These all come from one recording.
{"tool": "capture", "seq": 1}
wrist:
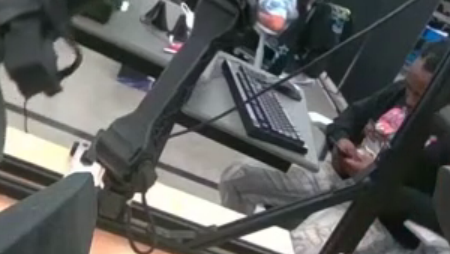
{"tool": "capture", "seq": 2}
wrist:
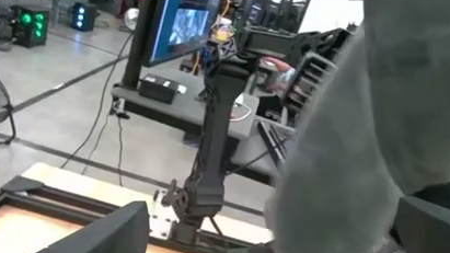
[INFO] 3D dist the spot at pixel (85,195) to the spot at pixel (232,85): 16.8 in.
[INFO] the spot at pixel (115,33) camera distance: 266.0 in.
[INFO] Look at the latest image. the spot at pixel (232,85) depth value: 26.7 in.
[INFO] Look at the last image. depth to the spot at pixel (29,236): 25.6 in.
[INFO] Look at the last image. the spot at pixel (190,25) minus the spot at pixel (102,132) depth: -74.0 in.
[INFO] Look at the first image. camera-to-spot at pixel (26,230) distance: 3.1 in.
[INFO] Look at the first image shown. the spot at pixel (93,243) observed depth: 28.6 in.
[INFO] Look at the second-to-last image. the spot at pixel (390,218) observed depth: 63.3 in.
